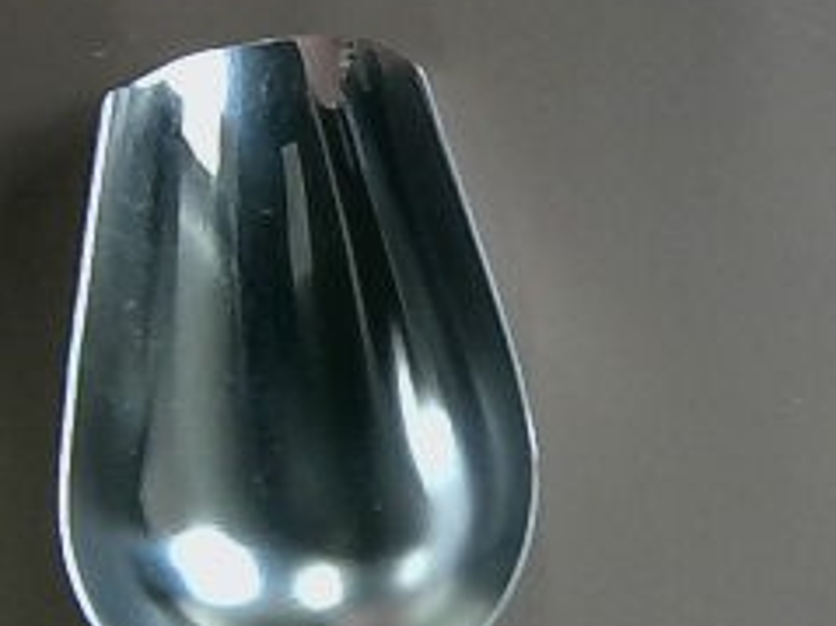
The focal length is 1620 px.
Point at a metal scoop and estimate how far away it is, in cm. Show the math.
Position in the image: (299, 442)
Endpoints: (64, 554), (522, 554)
Span in the image = 522 - 64 = 458 px
Physical span ≈ 9.2 cm
Depth = focal length · physical span / span in the image = 1620 · 9.2 / 458 = 32.5 cm
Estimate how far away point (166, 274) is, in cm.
34.2
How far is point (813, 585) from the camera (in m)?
0.368
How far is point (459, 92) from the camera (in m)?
0.367
